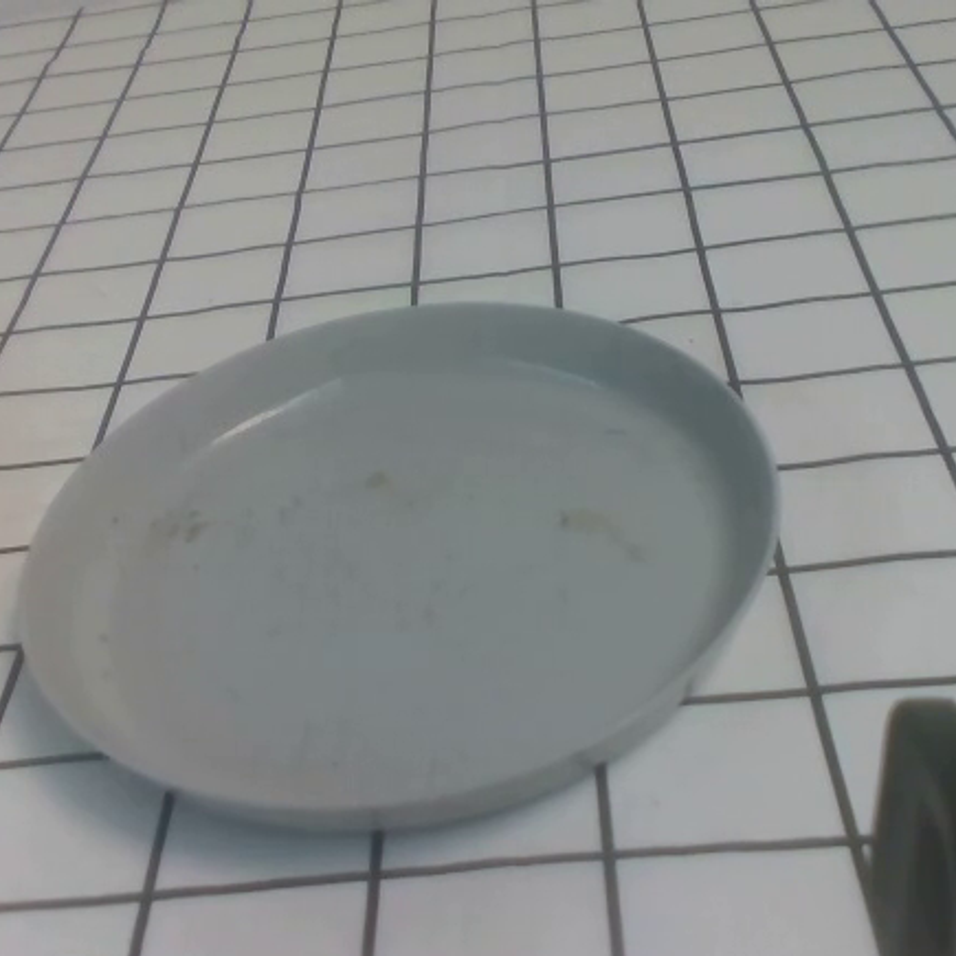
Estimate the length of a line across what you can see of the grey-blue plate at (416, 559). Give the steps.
Real size ~ 18.3 cm
Edge pixels: (22, 608), (774, 529)
Size in pixels = sqrt((774 - 22)**2 + (608 - 529)**2) = 756 px
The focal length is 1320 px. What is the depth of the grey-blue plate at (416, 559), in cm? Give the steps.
Distance from the camera = focal length * real size / size in pixels = 1320 * 18.3 / 756 = 32.0 cm
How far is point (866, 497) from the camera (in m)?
0.342
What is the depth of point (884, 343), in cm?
39.1
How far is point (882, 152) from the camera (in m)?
0.476
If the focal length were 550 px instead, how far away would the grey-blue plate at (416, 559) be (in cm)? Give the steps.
Distance from the camera = focal length * real size / size in pixels = 550 * 18.3 / 756 = 13.3 cm
